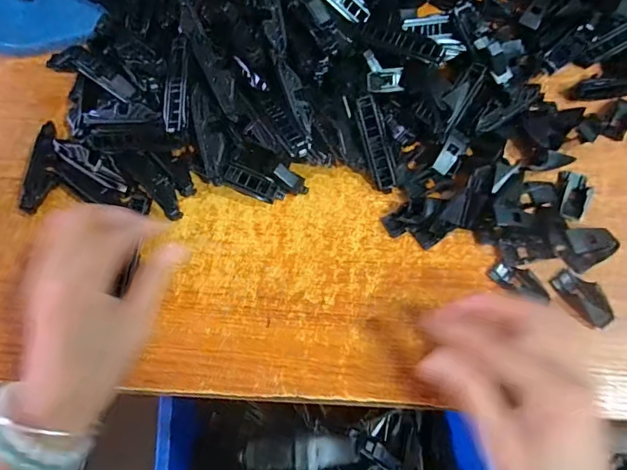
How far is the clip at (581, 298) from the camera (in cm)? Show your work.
Edges: (560, 270), (610, 323)
Actual size ≈ 5.2 cm
Apparent size = sqrt((610 - 560)^2 + (323 - 270)^2) = 73 px
Focal length ≈ 440 px
Depth = focal length * actual size / apparent size = 440 * 5.2 / 73 = 31.3 cm
